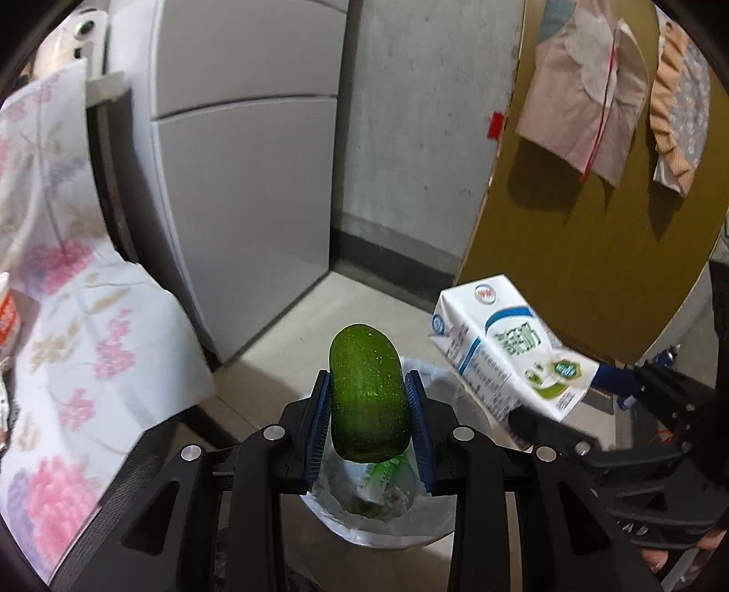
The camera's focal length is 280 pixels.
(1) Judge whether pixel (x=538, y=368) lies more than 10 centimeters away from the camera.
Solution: yep
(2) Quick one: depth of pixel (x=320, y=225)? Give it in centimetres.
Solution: 82.4 centimeters
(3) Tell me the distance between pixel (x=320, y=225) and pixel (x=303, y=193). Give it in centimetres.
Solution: 14.8 centimeters
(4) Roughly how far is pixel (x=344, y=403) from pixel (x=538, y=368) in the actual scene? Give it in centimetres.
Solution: 11.0 centimeters
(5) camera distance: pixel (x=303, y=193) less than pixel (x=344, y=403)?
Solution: nope
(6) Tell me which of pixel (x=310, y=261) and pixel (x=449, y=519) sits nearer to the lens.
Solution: pixel (x=449, y=519)
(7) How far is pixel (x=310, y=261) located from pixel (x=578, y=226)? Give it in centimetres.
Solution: 78.4 centimeters
